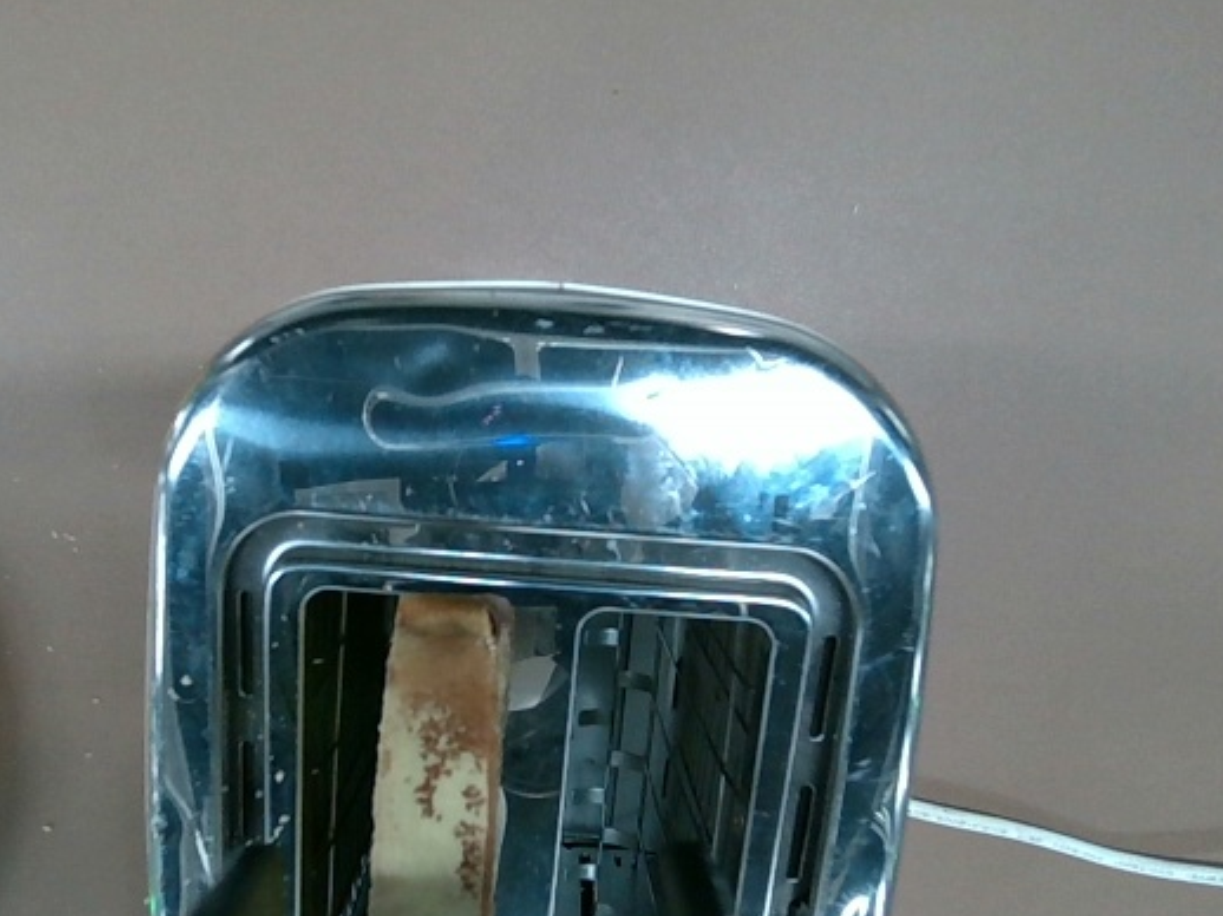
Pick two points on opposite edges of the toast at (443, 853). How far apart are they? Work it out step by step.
Actual size ~ 1.9 cm
Edge pixels: (372, 849), (495, 857)
Size in the image = sqrt((495 - 372)**2 + (857 - 849)**2) = 123 px
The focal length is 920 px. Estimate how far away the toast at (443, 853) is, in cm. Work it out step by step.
Distance = focal length * actual size / size in the image = 920 * 1.9 / 123 = 14.2 cm
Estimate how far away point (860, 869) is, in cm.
18.6
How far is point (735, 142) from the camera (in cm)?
31.8
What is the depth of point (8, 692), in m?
0.368
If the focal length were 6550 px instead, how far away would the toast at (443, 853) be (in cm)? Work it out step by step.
Distance = focal length * actual size / size in the image = 6550 * 1.9 / 123 = 101.2 cm
